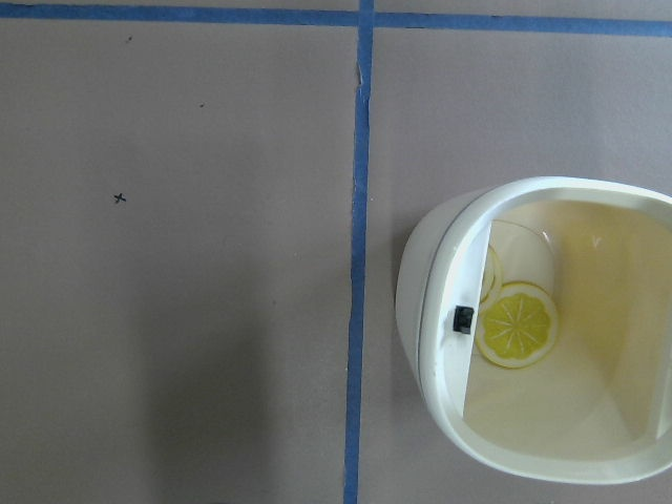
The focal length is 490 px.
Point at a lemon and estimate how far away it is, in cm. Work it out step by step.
Position in the image: (517, 331)
Endpoints: (490, 360), (547, 294)
Span in the image = √((547 - 490)² + (360 - 294)²) = 87 px
Physical span ≈ 6.1 cm
Distance from the camera = focal length · physical span / span in the image = 490 · 6.1 / 87 = 34.4 cm
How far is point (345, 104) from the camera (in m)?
0.33
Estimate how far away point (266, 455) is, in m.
0.35
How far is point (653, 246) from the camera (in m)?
0.25
